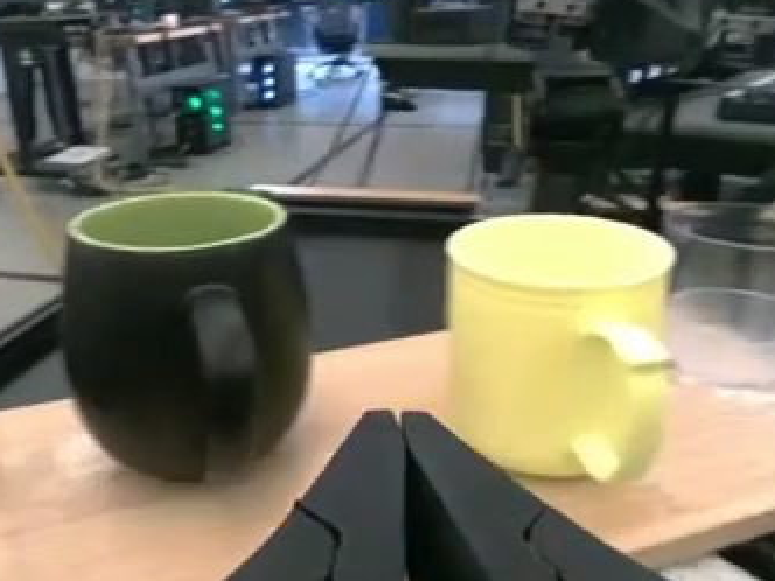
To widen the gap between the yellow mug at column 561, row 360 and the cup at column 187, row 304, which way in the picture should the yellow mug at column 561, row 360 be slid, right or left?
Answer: right
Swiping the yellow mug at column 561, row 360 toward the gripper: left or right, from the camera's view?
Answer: left
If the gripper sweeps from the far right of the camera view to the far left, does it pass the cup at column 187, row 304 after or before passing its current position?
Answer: after
